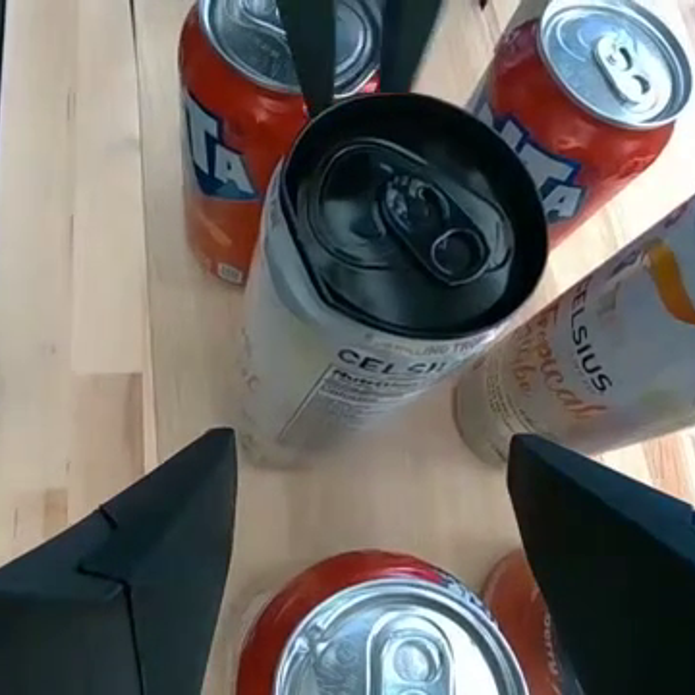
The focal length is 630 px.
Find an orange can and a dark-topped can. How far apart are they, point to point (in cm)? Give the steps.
Orange can: pixel (514, 599), depth ≈ 21.9 cm
Dark-topped can: pixel (402, 253), depth ≈ 11.5 cm
Gap across the image ≈ 11.8 cm
Depth gap = 21.9 − 11.5 = 10.4 cm
Distance = √(gap across the image² + depth gap²) = √(11.8² + 10.4²) = 15.7 cm
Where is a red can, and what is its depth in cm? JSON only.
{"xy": [582, 95], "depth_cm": 18.9}
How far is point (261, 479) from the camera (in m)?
0.251
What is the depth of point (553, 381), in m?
0.203
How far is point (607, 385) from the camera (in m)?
0.182
